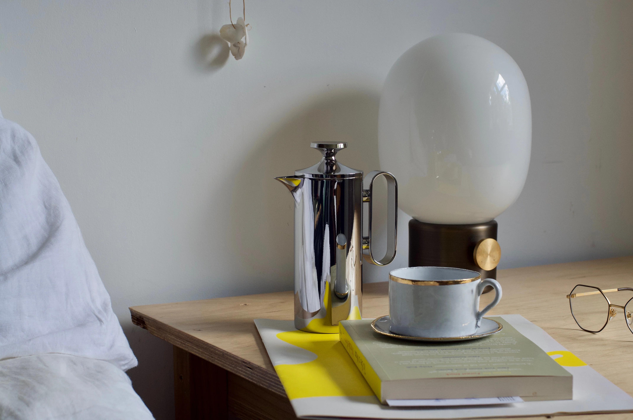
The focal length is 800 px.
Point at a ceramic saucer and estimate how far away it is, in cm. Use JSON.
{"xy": [479, 333], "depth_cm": 79.6}
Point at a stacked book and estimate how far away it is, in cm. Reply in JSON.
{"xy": [456, 369], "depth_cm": 71.7}
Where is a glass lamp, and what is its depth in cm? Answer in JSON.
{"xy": [456, 145], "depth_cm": 99.7}
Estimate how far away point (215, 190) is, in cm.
110.3
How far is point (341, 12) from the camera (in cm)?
115.4
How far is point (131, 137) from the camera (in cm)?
104.1
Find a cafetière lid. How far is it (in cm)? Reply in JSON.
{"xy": [329, 164], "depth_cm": 88.8}
